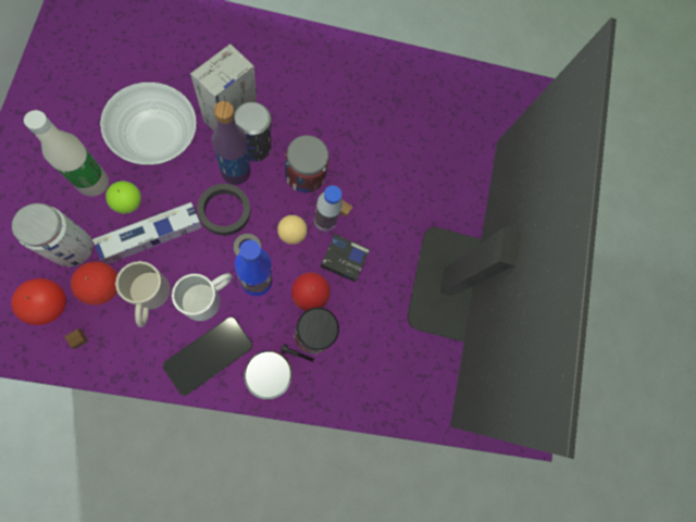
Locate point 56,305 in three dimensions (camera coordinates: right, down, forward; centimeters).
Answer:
(-49.7, 7.5, 82.0)

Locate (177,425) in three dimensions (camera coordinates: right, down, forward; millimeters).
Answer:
(-606, 586, 1715)

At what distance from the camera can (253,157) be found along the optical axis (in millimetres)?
967

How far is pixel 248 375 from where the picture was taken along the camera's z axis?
0.856 meters

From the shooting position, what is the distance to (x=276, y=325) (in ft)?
3.013

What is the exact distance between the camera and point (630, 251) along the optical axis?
2146mm

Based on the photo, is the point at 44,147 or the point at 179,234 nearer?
the point at 44,147

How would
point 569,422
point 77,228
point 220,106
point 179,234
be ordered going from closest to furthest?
point 569,422 < point 220,106 < point 77,228 < point 179,234

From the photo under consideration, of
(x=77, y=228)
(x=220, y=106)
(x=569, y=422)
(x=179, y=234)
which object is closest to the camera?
(x=569, y=422)

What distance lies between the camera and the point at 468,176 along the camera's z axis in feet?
3.458

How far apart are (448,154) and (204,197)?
1.725ft

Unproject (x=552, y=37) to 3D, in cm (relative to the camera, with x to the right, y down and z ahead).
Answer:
(101.0, -110.1, 237.5)

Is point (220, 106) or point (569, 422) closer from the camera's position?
point (569, 422)

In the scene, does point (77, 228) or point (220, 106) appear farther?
point (77, 228)

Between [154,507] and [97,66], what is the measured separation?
1.408m

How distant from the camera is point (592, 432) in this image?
192.3 centimetres

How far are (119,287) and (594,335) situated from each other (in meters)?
1.884

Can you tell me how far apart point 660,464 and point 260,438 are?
5.217 feet

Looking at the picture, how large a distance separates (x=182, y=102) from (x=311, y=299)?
1.555 feet

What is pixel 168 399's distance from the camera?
33.86 inches

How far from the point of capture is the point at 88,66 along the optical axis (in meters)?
0.990

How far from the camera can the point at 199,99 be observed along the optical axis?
35.87 inches

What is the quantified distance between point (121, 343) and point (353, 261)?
0.452 meters
